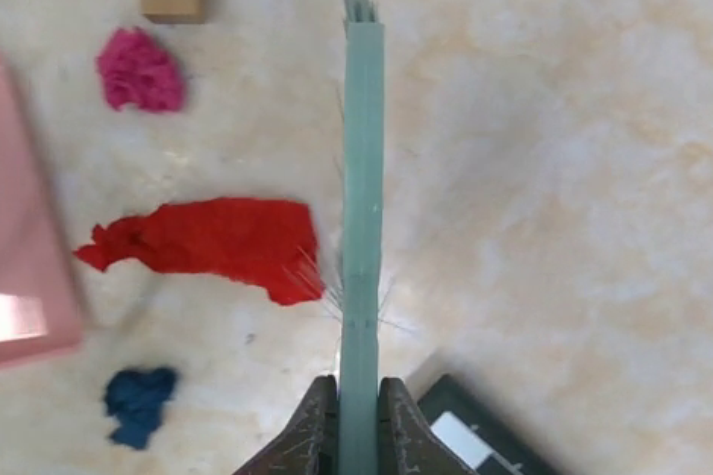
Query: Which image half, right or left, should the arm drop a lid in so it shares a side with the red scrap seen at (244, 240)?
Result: Left
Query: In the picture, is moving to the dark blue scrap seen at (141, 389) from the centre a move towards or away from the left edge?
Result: Towards
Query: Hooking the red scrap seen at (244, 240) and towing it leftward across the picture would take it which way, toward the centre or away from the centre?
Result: Away from the centre
